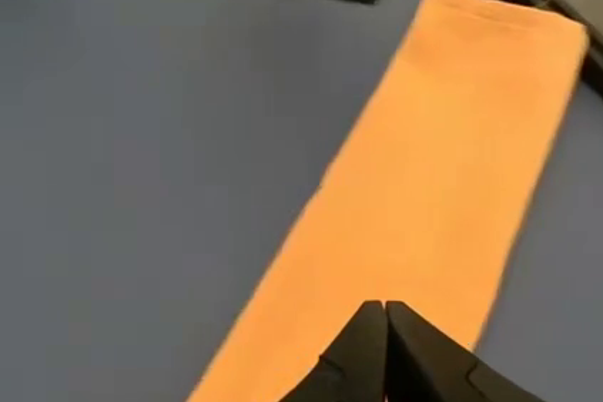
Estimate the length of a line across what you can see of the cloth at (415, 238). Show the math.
True size: about 12.1 cm
Opposite edges: (321, 184), (497, 286)
Size in pixels = sqrt((497 - 321)^2 + (286 - 184)^2) = 203 px
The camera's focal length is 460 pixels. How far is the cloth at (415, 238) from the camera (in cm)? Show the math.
Depth = focal length * true size / size in pixels = 460 * 12.1 / 203 = 27.4 cm
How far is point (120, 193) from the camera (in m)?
0.303
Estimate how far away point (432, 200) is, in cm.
27.9
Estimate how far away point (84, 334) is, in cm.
27.6
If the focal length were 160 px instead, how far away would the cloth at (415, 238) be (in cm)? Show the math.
Depth = focal length * true size / size in pixels = 160 * 12.1 / 203 = 9.5 cm
